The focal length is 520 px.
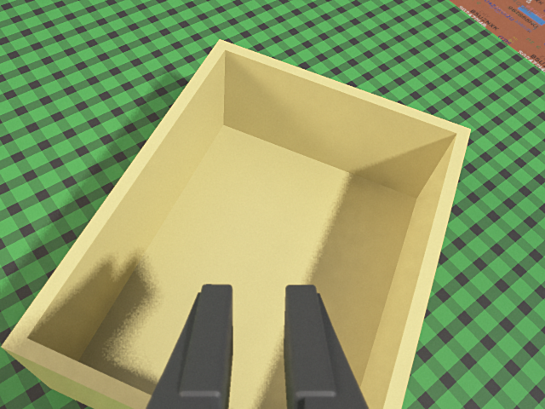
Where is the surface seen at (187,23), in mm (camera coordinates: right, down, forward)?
(-48, -103, 292)

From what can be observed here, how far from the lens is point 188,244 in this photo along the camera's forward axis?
21.6 cm

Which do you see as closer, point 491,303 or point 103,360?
point 103,360

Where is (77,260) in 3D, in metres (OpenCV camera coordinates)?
(-0.059, 0.017, 0.157)

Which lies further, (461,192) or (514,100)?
(514,100)

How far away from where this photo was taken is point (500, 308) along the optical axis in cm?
21.7

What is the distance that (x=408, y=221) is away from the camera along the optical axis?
23.2 cm

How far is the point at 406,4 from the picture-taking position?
32.0 centimetres

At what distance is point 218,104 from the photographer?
0.231m

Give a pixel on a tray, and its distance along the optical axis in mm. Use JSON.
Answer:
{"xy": [258, 224], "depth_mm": 224}

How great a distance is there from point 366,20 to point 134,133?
15.7 centimetres

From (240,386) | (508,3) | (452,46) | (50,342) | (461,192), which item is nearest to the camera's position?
(50,342)

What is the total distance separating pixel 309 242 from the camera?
0.727ft

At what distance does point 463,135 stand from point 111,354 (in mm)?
157

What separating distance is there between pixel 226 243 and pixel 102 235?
6.3 cm

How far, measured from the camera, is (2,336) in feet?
0.629

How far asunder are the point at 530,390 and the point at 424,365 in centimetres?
4.2

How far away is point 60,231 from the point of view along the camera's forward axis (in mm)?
216
